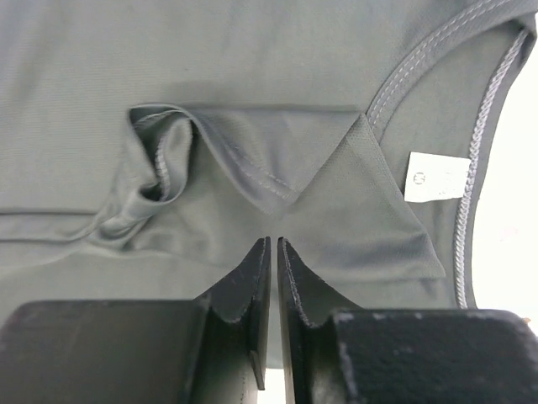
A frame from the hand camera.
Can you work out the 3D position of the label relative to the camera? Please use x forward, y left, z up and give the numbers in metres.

[0.174, -0.084, 0.016]

